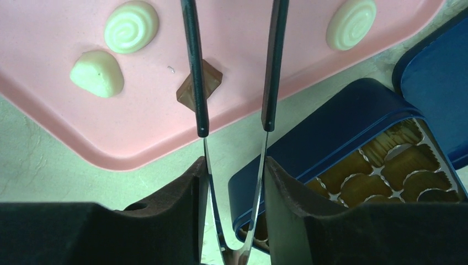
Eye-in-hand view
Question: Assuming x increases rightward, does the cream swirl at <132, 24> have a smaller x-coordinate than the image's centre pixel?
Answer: Yes

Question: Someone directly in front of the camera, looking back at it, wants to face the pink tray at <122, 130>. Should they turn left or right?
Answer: Right

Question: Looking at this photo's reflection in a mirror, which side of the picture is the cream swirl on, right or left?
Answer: Right

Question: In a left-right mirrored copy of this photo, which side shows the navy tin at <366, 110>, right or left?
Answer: Left

